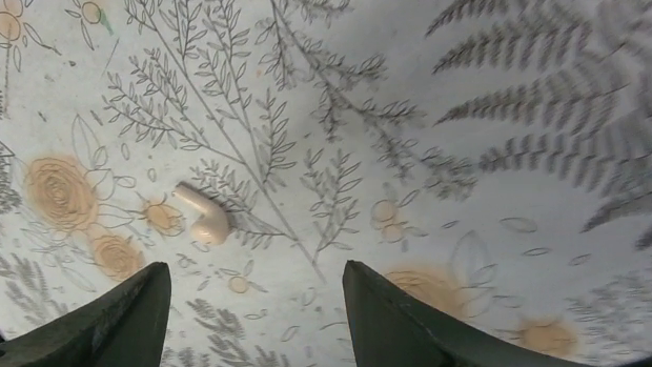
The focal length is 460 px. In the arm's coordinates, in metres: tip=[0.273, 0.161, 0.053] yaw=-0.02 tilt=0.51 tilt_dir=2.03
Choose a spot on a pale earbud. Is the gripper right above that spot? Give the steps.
Pale earbud: at (209, 230)
Where the gripper would land: (287, 211)
Gap right in the picture ~ -0.032 m
Gap up in the picture ~ -0.009 m
Picture right, in the arm's axes = (cos(yaw), sin(yaw)) = (cos(-0.02), sin(-0.02)) = (1.000, -0.020)
Picture up, in the arm's axes = (-sin(yaw), cos(yaw)) = (0.020, 1.000)
Move = gap right * picture right + gap up * picture up = -0.032 * (1.000, -0.020) + (-0.009) * (0.020, 1.000) = (-0.032, -0.008) m
New position = tip + move = (0.273, 0.161) + (-0.032, -0.008) = (0.241, 0.153) m
Length of the move = sqrt((-0.032)**2 + (-0.008)**2) = 0.033 m
Lined up (within 0.02 m)? 0.033 >= 0.02, so no
